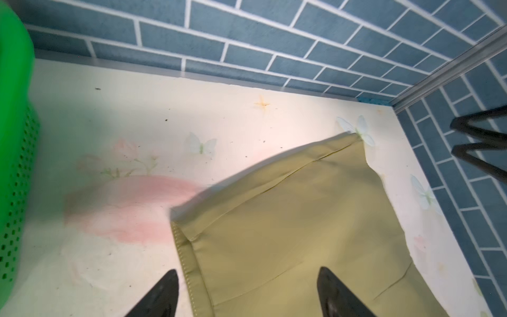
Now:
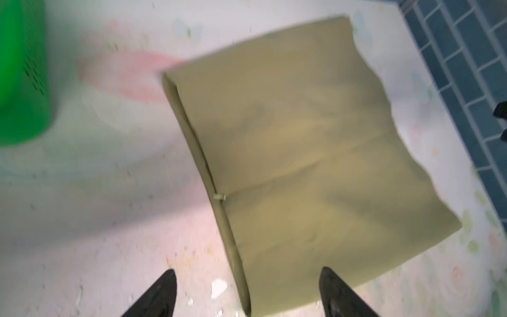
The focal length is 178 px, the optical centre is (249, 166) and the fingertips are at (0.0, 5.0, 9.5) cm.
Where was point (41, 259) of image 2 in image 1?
out of view
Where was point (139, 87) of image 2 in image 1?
[138, 226]
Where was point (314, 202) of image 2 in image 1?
out of view
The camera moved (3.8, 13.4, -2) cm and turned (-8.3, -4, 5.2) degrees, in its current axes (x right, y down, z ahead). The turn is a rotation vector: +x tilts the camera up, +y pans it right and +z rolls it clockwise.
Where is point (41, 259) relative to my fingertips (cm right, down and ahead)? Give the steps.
In image 1: out of view, so can't triangulate
Estimated depth: about 16.7 cm
Right of the camera: about -19.7 cm
Down from the camera: about 8.2 cm
From the fingertips = (right, down, depth) - fingertips = (-19.7, 8.2, 16.7) - (0.0, 5.0, 9.5) = (-19.7, 3.2, 7.2) cm
Would the fingertips close on that exact spot? no
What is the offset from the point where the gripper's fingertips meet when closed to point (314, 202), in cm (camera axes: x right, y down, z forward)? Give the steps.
In image 1: out of view, so can't triangulate
Estimated depth: about 25.8 cm
Right of the camera: about 9.5 cm
Down from the camera: about 4.9 cm
From the fingertips = (right, down, depth) - fingertips = (9.5, 4.9, 25.8) - (0.0, 5.0, 9.5) = (9.5, -0.1, 16.3) cm
Would the fingertips close on that exact spot? no
